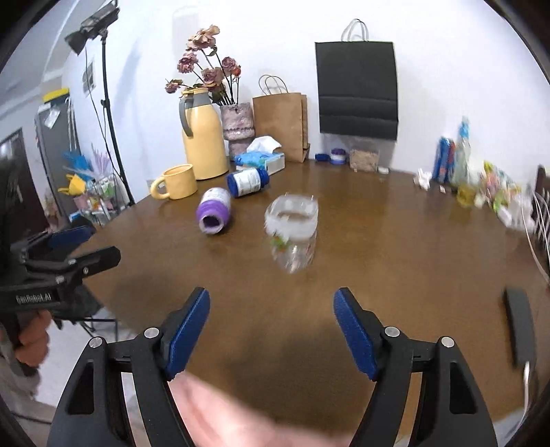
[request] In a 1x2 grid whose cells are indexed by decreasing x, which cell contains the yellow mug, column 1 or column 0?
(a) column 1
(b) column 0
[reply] a
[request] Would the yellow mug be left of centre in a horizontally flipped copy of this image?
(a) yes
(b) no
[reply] b
